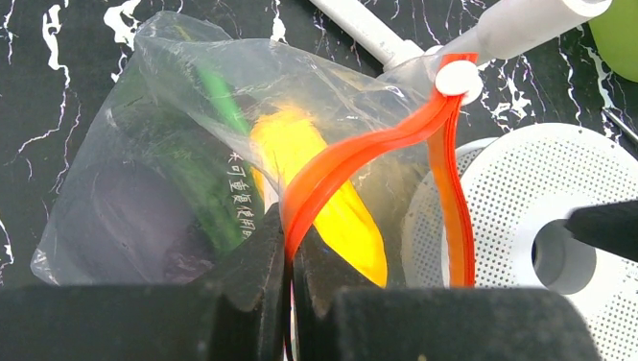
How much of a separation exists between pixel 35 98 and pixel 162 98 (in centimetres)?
10.6

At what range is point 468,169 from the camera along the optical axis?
11.83 inches

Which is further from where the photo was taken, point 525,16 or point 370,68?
point 370,68

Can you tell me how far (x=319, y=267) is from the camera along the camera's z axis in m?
0.09

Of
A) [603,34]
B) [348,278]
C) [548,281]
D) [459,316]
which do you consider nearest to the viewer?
[459,316]

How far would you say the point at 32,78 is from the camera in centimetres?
29.9

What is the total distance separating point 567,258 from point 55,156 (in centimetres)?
40.6

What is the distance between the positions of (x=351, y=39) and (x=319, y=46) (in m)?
0.03

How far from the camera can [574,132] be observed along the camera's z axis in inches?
12.70

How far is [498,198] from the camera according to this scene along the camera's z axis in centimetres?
30.3

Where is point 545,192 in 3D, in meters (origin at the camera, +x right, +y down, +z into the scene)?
(0.166, 0.009, 0.313)

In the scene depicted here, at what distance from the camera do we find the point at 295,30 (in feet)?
1.15

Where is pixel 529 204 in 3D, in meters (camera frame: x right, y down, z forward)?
(0.152, 0.018, 0.309)

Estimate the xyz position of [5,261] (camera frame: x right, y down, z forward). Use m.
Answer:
(-0.228, 0.059, 0.287)

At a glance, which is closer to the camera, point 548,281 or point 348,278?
point 348,278

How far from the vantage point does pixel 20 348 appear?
29mm

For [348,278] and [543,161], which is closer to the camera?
[348,278]

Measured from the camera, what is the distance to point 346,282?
3.18 inches

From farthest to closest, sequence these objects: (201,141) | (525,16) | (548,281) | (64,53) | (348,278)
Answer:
1. (548,281)
2. (64,53)
3. (201,141)
4. (525,16)
5. (348,278)

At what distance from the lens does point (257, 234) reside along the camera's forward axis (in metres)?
0.11

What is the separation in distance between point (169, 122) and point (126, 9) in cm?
11.3

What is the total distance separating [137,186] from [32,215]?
0.276 ft

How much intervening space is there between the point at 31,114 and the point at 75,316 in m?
0.34
